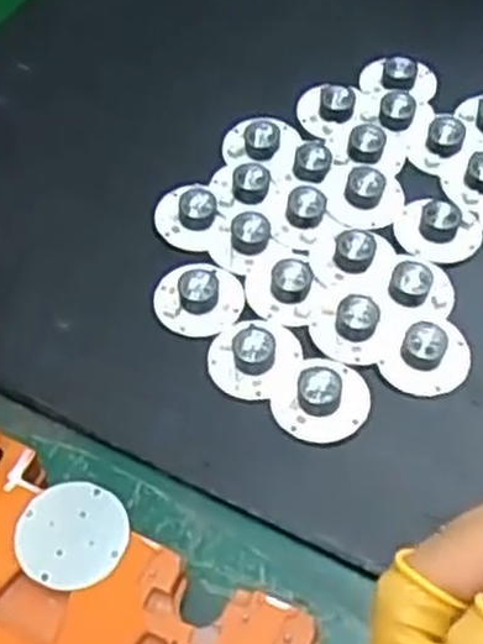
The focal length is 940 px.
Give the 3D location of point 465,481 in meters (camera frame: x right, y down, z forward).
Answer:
(0.087, 0.062, 0.373)

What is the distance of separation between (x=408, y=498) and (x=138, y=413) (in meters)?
0.113

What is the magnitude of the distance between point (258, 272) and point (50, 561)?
0.533 feet

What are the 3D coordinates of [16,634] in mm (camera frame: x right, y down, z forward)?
(-75, 104, 314)

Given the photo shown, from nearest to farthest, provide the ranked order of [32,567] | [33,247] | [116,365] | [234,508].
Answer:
[32,567]
[234,508]
[116,365]
[33,247]

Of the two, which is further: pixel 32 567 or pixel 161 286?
pixel 161 286

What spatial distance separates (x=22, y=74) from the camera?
1.688 ft

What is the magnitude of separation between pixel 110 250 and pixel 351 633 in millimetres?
208

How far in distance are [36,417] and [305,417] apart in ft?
0.369

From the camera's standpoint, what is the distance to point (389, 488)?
37.0 cm

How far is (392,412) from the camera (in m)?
0.387

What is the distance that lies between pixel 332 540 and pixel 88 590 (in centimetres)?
9.5

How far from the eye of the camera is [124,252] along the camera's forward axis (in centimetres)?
44.6

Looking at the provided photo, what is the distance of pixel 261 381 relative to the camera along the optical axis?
0.394m

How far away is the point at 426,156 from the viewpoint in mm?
465

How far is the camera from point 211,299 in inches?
16.42

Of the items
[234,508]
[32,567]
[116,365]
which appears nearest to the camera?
[32,567]

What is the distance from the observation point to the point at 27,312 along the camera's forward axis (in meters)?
0.425

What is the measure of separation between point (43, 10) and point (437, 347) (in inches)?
12.24

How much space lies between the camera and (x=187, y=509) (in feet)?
1.210

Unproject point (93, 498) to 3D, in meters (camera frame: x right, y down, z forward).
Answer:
(-0.054, 0.064, 0.341)

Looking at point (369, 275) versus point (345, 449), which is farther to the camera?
point (369, 275)
